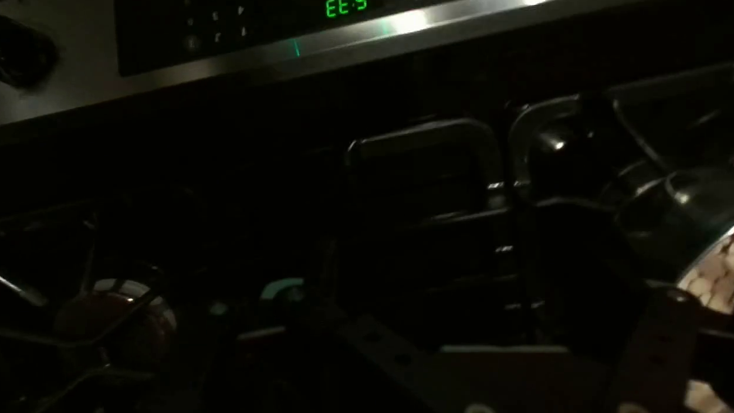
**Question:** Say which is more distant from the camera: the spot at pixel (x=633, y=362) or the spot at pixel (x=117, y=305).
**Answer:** the spot at pixel (x=117, y=305)

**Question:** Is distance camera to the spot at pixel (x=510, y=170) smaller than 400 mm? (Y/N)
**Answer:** Y

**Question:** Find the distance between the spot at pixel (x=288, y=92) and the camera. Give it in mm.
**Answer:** 313 mm

